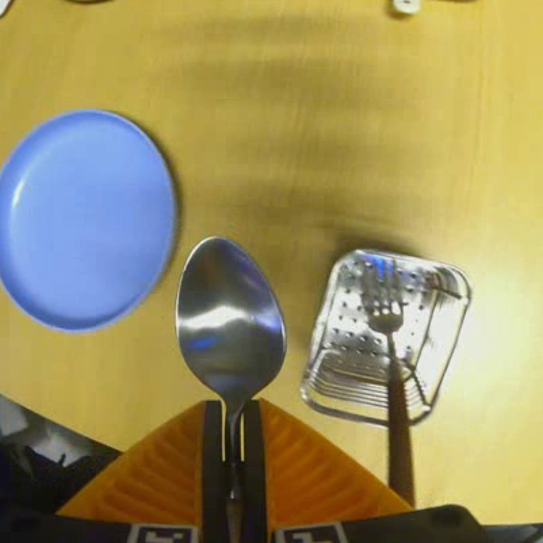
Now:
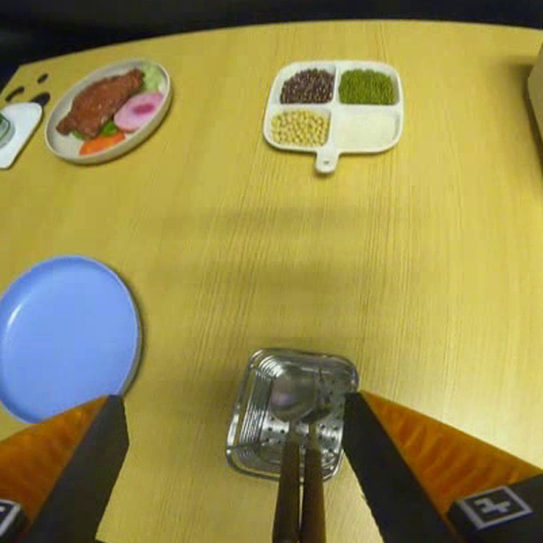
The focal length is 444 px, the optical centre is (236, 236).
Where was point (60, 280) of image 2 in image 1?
[72, 140]
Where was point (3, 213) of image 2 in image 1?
[0, 66]
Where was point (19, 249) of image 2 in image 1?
[21, 107]
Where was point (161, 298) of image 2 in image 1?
[198, 149]
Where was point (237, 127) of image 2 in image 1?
out of view
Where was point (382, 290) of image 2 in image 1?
[473, 161]
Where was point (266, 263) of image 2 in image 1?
[332, 115]
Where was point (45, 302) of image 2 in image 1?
[56, 167]
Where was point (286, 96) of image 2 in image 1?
out of view
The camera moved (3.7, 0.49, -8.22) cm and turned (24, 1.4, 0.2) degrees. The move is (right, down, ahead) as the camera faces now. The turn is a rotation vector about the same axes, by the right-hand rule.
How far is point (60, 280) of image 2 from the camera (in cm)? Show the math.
Same point in image 1: (72, 140)
Lens distortion: too large to triangulate
Depth by eye: about 47.5 cm
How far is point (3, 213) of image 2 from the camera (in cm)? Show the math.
Same point in image 1: (0, 66)
Lens distortion: too large to triangulate
Depth by eye: about 58.4 cm
